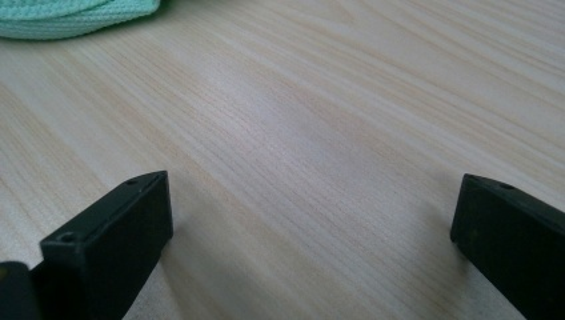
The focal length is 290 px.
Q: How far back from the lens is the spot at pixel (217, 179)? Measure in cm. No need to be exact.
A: Depth: 11 cm.
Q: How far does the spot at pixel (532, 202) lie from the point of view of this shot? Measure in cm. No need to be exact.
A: Somewhere near 6 cm.
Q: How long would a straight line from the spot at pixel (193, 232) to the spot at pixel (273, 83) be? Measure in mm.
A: Straight line: 70 mm.
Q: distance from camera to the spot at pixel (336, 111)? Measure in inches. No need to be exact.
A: About 5 in.
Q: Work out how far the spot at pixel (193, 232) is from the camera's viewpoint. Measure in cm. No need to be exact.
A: I'd estimate 10 cm.
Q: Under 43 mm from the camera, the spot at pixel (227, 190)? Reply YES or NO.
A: NO.
